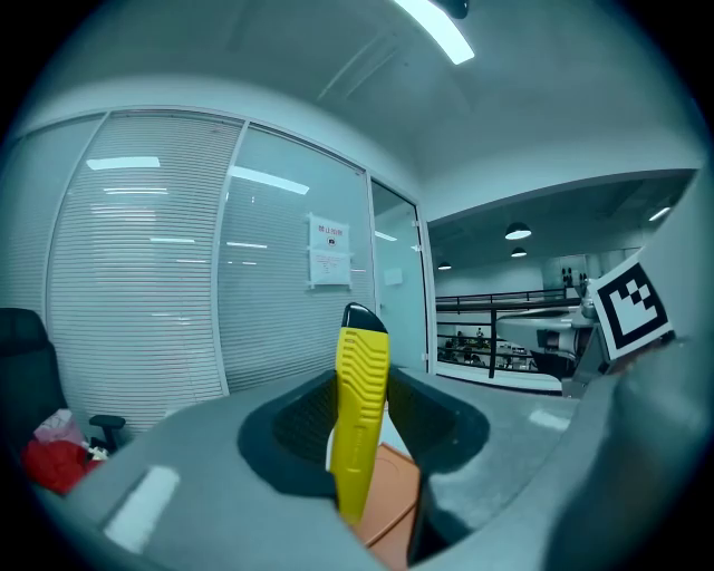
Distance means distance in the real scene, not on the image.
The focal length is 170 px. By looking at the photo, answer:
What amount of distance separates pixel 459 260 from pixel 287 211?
5.94 metres

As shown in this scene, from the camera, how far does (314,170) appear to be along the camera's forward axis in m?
1.05

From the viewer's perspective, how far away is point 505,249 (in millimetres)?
4228

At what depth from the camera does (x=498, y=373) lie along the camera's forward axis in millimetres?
1538

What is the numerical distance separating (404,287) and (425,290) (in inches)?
11.37

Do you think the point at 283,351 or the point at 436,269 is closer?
the point at 283,351

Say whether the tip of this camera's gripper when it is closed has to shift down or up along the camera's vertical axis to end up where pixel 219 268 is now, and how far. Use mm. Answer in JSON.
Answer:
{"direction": "up", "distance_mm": 154}

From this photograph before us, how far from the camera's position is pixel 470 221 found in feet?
13.21

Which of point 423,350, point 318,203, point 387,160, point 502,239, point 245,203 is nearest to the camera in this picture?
point 245,203

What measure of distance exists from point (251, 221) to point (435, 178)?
225.6 cm

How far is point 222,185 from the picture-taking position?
2.193 ft

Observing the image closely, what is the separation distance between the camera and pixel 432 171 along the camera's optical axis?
1.94 m

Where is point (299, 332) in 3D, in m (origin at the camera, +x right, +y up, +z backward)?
(-0.348, -0.255, -0.929)

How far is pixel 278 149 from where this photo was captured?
34.30 inches

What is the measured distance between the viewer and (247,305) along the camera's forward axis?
2.484ft

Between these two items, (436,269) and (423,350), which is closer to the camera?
(423,350)

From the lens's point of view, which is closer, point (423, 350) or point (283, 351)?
point (283, 351)

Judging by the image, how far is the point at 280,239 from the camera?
0.89 meters

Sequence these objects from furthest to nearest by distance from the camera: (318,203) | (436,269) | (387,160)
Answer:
(436,269) > (387,160) > (318,203)

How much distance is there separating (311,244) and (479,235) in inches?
229.79

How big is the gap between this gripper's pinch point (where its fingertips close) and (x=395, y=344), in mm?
2270

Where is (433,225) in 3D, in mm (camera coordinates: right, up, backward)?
(1030, 884, -2164)

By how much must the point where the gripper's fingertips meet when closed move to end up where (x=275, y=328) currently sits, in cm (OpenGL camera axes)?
(-46.4, -16.0, -73.0)

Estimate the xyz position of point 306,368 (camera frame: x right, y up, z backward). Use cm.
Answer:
(-31.9, -47.7, -92.9)

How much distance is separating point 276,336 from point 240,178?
91.1cm

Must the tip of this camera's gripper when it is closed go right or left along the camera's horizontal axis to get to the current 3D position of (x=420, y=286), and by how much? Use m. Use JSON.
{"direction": "right", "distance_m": 0.726}

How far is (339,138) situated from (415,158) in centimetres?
148.2
